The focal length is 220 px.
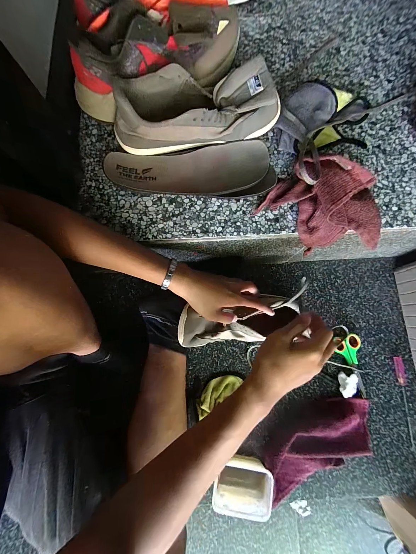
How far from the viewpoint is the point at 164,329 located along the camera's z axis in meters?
0.44

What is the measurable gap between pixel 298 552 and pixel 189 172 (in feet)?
3.08

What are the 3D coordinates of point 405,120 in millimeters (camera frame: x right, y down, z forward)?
(370, -294, 410)

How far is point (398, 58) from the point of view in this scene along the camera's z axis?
44.2 centimetres

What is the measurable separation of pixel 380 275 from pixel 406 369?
8.48 inches

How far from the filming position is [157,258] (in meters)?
0.34

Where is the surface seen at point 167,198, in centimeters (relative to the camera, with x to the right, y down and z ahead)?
(-7.1, -13.8, 38.3)

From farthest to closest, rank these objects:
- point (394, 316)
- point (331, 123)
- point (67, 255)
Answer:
point (394, 316) → point (331, 123) → point (67, 255)

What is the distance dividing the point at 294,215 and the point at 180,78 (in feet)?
0.94

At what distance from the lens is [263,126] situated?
371 mm

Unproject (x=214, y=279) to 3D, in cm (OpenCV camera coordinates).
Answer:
(1.2, 0.4, 38.7)

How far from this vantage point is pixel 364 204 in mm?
354

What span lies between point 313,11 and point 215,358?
786 mm

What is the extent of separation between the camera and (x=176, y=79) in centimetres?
34.6

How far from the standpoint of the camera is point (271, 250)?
449 mm

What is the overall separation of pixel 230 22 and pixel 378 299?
626mm

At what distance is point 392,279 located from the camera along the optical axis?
53.0 cm

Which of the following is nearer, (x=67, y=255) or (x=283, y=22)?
(x=67, y=255)

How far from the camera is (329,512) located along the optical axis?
1.881 feet

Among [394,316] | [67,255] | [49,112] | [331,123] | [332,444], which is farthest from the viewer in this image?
[394,316]

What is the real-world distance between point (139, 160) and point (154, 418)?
17.68 inches

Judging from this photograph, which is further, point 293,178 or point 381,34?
point 381,34

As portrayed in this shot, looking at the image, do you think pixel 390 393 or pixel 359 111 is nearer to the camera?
pixel 359 111
